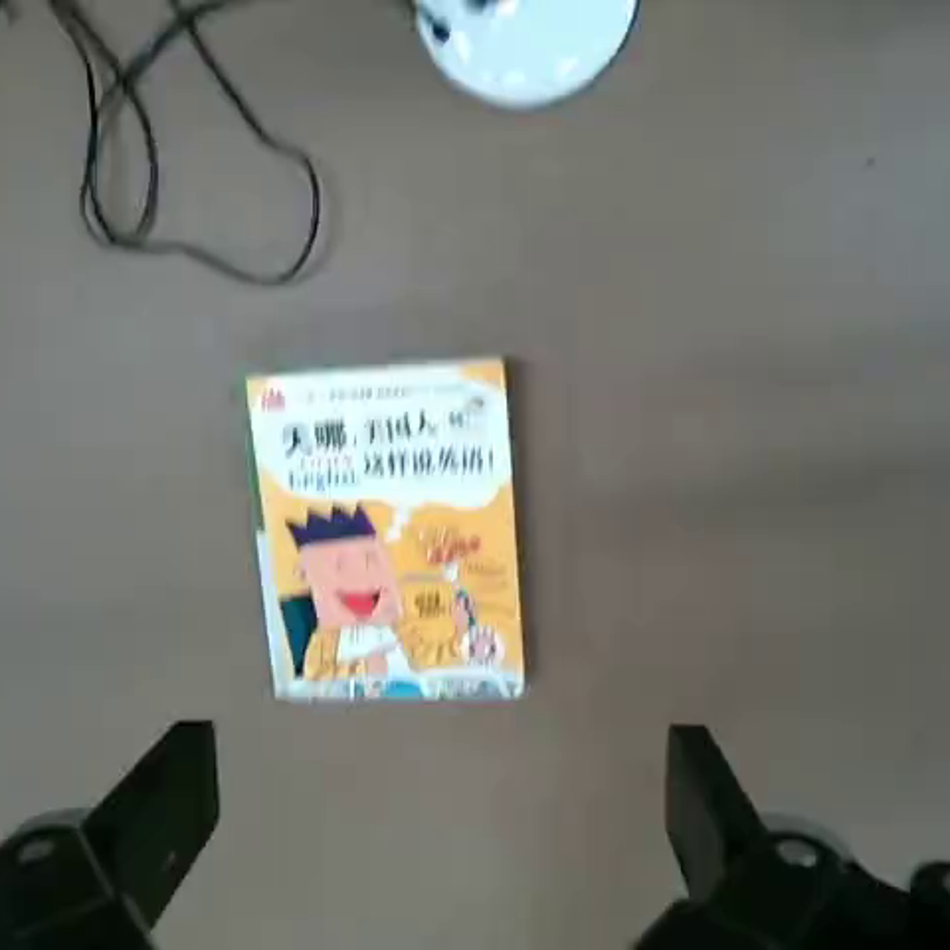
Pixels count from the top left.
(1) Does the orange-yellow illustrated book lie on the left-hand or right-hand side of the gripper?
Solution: From what I can see, left.
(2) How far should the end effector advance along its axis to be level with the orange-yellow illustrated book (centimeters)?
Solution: Roughly 37.0 cm.
